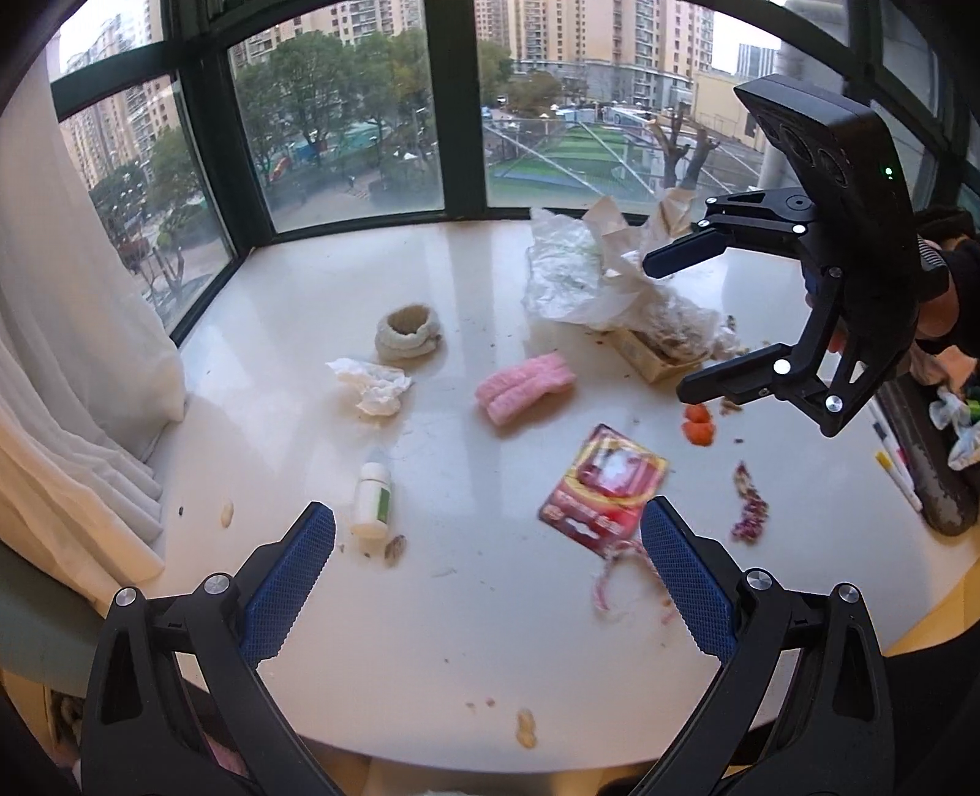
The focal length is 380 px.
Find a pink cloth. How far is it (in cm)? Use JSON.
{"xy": [515, 388], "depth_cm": 36.1}
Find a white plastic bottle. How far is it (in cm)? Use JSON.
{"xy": [372, 496], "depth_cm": 30.0}
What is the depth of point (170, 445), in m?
0.37
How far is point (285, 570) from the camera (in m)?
0.08
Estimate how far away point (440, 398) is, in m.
0.40
